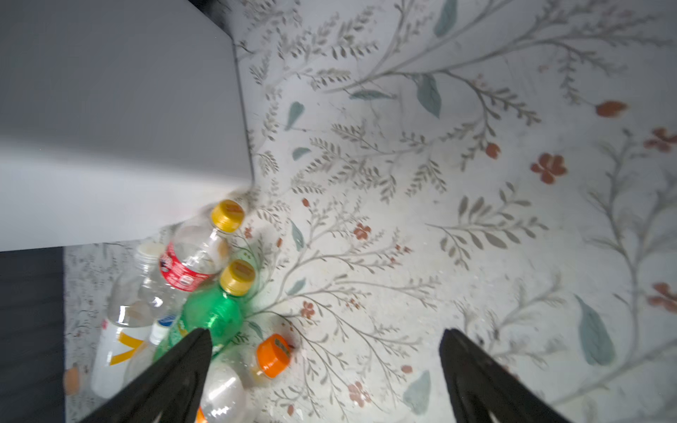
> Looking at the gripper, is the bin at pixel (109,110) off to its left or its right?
From what I can see, left.
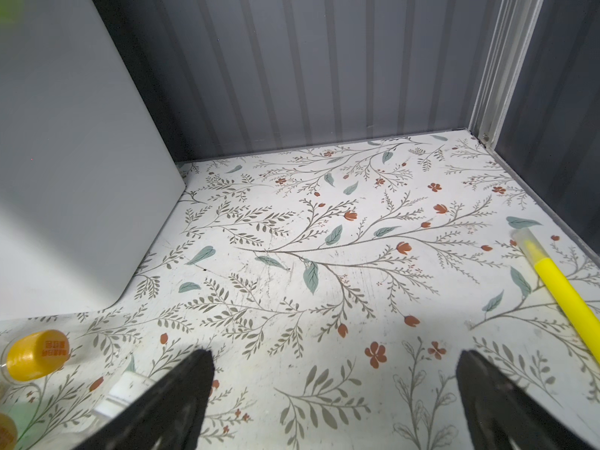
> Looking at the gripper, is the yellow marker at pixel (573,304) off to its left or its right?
From what I can see, right.
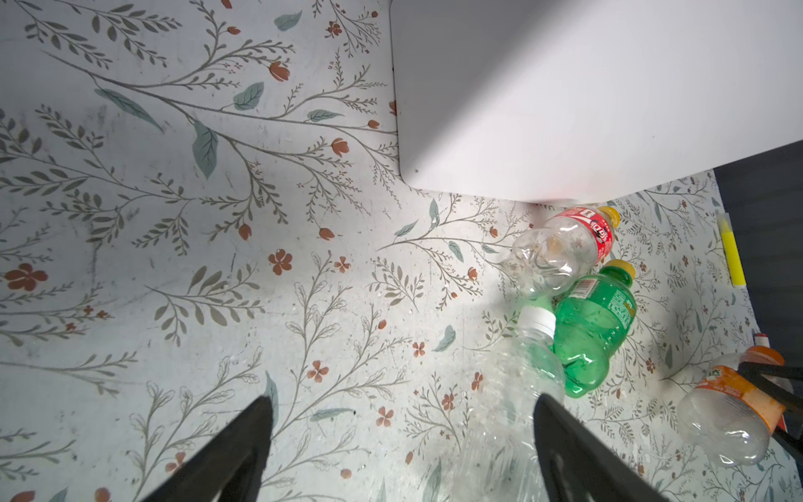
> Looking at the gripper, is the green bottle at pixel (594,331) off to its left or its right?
From what I can see, right.
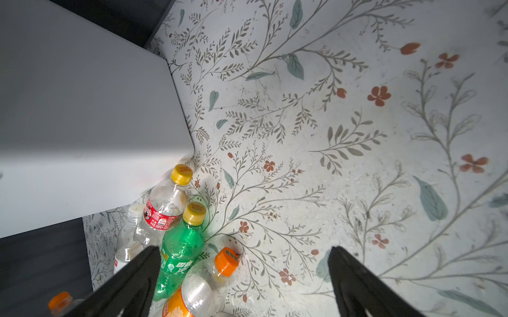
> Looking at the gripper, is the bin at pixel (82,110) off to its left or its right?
From what I can see, left.
